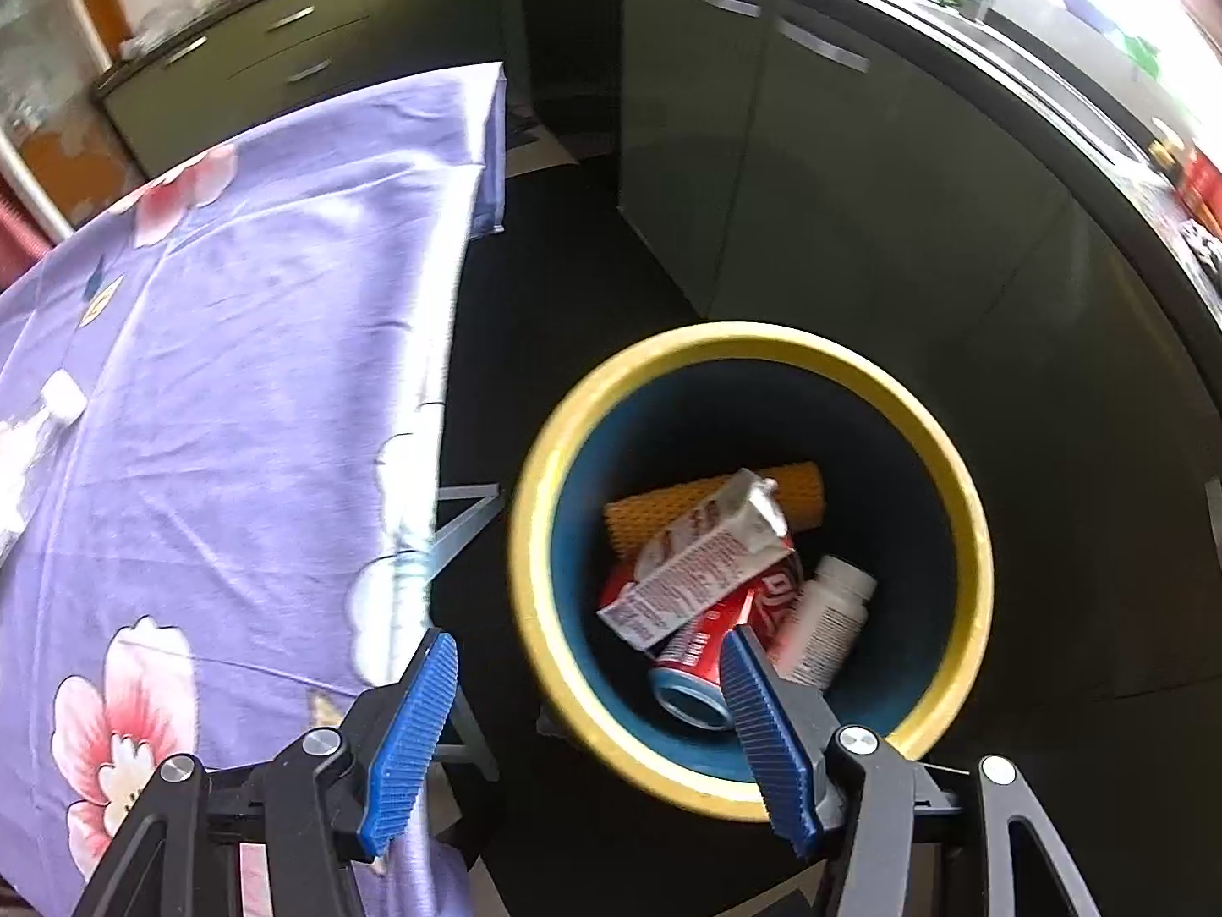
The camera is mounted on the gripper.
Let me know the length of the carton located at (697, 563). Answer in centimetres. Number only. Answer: 11.9
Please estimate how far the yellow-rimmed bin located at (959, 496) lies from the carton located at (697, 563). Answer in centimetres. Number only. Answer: 14.9
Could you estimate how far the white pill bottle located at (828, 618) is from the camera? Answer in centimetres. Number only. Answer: 28.0
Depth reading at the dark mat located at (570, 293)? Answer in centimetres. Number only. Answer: 106.3
